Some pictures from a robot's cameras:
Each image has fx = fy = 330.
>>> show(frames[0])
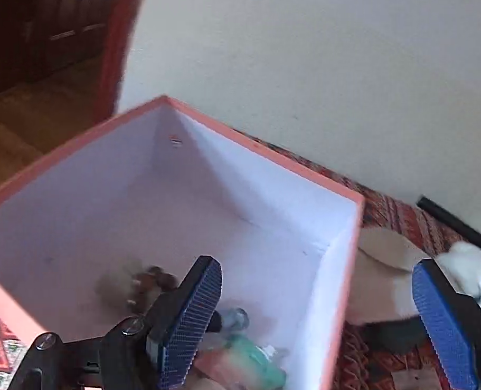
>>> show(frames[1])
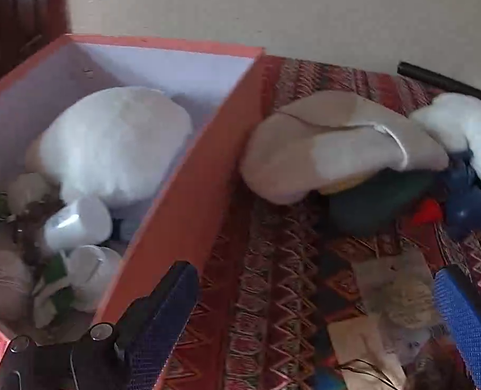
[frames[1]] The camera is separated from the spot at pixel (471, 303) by 7.0 cm.
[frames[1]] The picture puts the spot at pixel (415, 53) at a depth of 54.1 cm.
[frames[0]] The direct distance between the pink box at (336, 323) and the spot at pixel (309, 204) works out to 19.4 cm.
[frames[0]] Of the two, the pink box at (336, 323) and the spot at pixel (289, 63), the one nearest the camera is the pink box at (336, 323).
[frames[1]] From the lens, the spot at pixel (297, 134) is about 30.8 cm away.
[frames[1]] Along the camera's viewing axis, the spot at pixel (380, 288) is 26.7 cm out.
